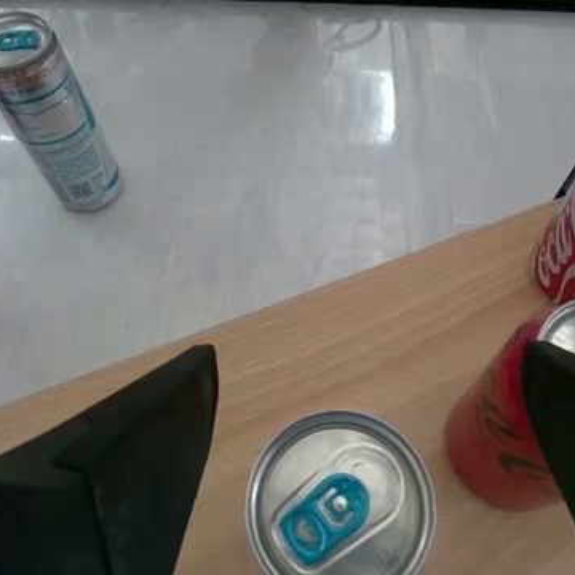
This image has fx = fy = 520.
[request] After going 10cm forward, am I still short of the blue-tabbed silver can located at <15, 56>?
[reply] yes
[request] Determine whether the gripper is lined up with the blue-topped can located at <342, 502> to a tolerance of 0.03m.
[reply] no
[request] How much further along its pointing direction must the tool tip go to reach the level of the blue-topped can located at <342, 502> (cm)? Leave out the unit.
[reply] 1.6
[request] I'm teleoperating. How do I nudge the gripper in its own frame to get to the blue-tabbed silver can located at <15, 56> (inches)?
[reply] 7.4 to the left, 3.0 up, 9.1 forward
